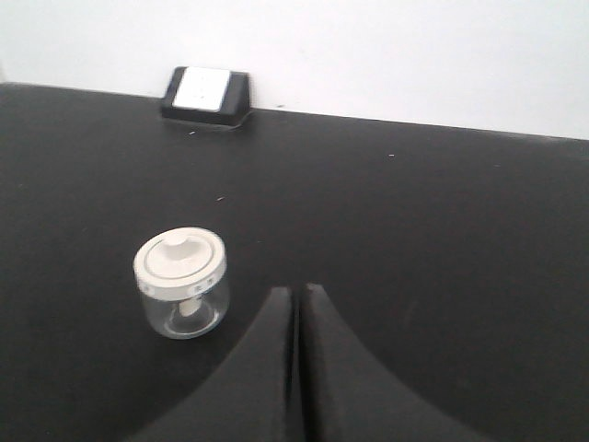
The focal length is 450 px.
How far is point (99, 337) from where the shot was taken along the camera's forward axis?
43.9cm

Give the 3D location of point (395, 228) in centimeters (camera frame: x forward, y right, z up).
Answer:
(57.0, 12.7, -2.8)

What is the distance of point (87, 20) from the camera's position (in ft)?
2.843

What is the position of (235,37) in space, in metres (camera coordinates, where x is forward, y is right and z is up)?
(0.809, -0.105, 0.301)

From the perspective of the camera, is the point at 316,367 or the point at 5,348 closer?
the point at 316,367

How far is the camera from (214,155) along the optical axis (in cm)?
72.8

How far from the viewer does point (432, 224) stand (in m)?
0.576

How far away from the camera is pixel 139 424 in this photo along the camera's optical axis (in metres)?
0.369

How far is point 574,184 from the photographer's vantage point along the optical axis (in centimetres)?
64.5

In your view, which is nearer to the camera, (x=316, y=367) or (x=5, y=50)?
(x=316, y=367)

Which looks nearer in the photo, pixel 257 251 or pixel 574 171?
pixel 257 251

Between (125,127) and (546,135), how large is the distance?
727mm

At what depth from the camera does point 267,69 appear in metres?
0.829

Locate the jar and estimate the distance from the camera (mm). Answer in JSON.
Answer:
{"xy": [180, 295], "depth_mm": 385}

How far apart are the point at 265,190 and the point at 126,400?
1.099ft

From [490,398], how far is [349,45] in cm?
58.3

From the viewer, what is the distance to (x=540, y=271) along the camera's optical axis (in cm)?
50.6

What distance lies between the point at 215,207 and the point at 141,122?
32.1 cm
